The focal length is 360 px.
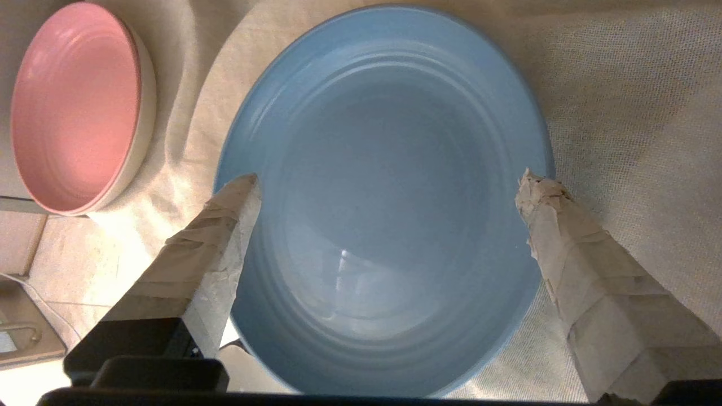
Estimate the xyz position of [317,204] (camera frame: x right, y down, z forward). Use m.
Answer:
(-0.024, -0.001, 0.193)

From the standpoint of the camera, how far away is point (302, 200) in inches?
7.83

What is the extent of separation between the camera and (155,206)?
29.0cm

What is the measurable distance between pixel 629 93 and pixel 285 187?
0.16 m

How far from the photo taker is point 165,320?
0.229 ft

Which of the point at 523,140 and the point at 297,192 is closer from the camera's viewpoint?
the point at 523,140

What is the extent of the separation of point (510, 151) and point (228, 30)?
236 mm

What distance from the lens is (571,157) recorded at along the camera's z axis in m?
0.13

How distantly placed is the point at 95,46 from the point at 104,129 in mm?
80

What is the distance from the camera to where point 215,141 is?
0.806 ft

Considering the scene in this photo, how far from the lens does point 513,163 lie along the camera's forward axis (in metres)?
0.14

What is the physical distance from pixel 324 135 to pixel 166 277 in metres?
0.13

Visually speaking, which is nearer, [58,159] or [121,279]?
[58,159]

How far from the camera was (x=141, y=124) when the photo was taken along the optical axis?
295 millimetres

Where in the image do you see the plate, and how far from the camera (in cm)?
(384, 197), 17.0 cm

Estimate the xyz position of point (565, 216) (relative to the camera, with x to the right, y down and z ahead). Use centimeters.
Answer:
(5.1, 0.3, 9.1)

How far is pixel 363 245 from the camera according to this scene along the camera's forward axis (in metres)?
0.17

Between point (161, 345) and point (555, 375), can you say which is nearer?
point (161, 345)
